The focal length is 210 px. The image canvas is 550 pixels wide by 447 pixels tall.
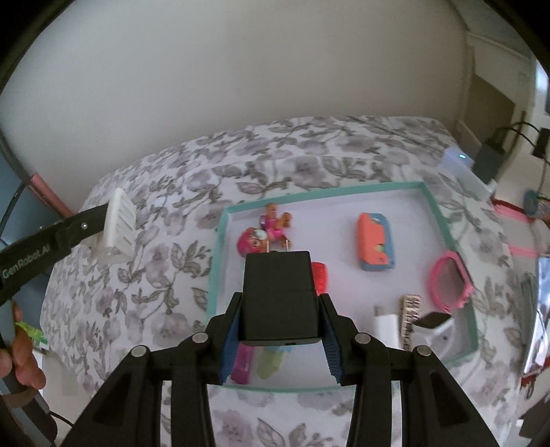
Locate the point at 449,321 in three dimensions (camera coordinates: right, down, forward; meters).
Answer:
(0.158, 0.073, 0.138)

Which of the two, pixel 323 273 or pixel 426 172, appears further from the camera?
pixel 426 172

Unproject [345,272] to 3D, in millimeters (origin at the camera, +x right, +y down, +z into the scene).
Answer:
(76, 34, 234)

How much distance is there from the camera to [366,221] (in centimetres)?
23.6

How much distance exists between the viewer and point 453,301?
177 mm

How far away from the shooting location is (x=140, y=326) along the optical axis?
25.9cm

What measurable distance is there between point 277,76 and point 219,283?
465 millimetres

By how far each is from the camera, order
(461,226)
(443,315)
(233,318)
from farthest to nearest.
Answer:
1. (461,226)
2. (443,315)
3. (233,318)

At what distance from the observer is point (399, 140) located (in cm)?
33.0

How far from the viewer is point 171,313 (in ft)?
0.86

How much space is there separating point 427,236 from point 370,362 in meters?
0.24

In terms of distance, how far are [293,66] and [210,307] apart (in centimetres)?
50.7

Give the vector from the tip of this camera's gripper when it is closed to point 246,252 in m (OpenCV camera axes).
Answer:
(-0.038, -0.025, 0.113)

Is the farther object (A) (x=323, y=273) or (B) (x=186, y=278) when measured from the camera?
(B) (x=186, y=278)

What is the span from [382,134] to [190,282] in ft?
1.43

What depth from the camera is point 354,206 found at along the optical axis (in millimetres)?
275

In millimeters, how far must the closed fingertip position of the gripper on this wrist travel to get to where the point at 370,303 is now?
129

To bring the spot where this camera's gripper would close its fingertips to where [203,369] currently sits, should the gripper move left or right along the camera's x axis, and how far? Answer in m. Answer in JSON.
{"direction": "left", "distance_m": 0.028}

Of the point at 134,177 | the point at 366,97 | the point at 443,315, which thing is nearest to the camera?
the point at 443,315

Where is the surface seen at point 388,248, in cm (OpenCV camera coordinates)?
(12.2, 0.7, 21.4)

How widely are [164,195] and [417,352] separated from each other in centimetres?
47.4

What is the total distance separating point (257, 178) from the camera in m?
0.35

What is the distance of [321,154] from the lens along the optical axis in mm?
349

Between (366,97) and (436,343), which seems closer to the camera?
(436,343)

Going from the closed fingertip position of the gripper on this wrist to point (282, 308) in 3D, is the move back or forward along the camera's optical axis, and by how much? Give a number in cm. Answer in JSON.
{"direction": "back", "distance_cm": 2.6}

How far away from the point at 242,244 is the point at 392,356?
20.3cm

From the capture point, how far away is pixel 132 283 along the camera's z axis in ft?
1.00
